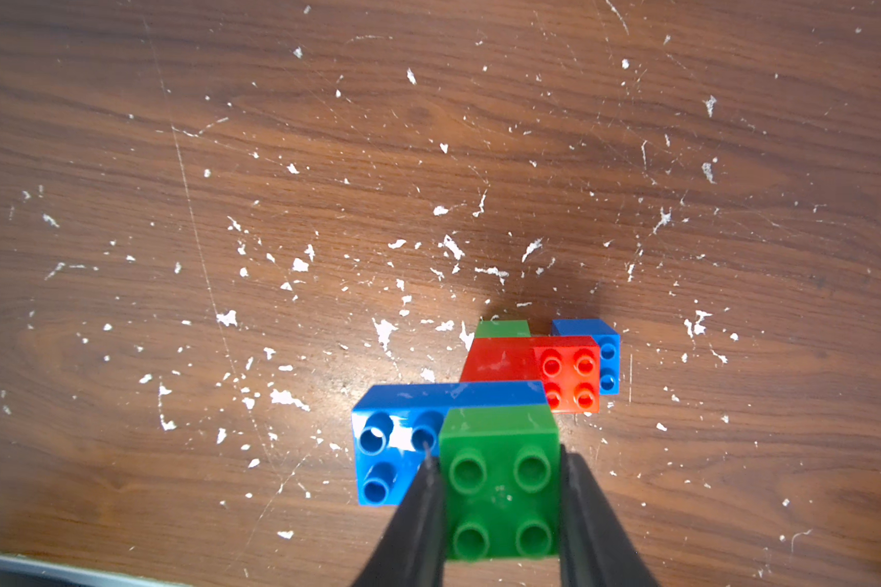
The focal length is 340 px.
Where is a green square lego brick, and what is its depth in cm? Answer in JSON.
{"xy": [500, 445], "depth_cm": 8.7}
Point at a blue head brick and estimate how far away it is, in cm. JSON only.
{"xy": [569, 325], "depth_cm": 20.7}
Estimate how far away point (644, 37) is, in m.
0.208
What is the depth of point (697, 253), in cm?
21.7
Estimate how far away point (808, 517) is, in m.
0.228
